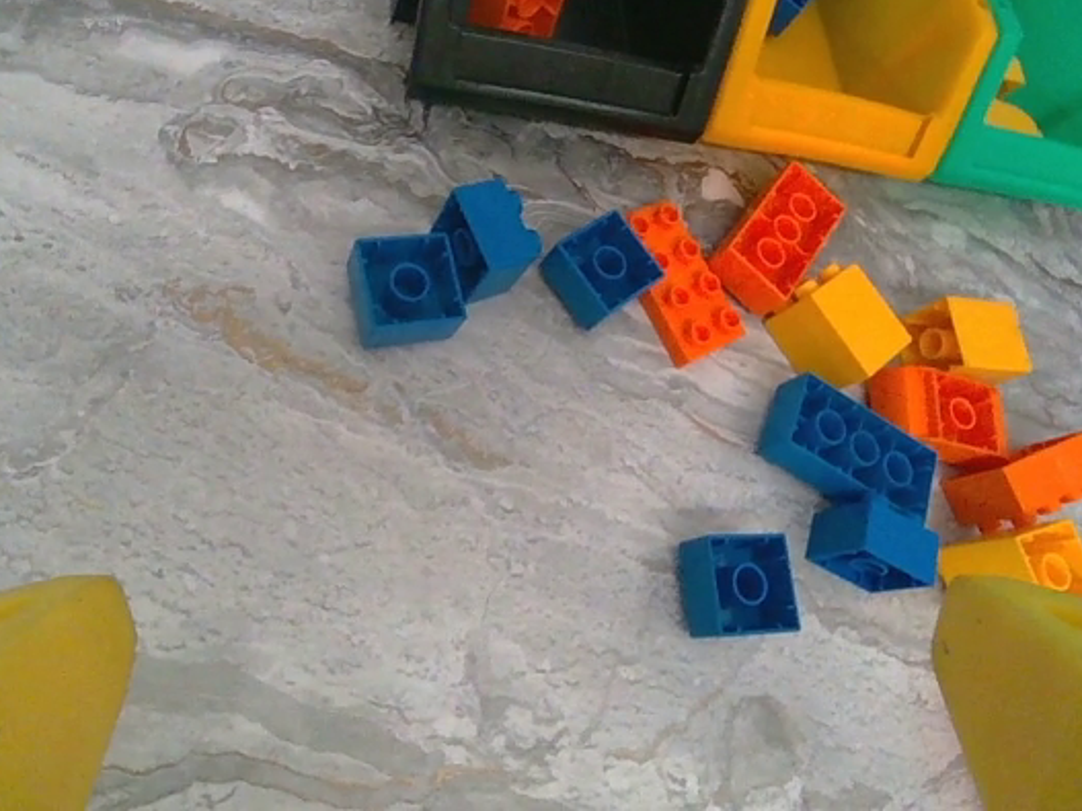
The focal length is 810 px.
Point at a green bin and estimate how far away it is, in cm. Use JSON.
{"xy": [1035, 179], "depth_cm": 38.0}
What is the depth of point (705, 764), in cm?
25.9
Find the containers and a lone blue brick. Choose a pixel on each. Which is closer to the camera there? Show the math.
Containers: at (573, 83), depth ≈ 29.9 cm
Lone blue brick: at (738, 584), depth ≈ 27.2 cm
Compare the depths: 27.2 < 29.9
Closer: lone blue brick
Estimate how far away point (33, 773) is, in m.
0.077
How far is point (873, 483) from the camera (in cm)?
30.2
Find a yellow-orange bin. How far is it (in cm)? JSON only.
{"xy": [840, 134], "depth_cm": 34.0}
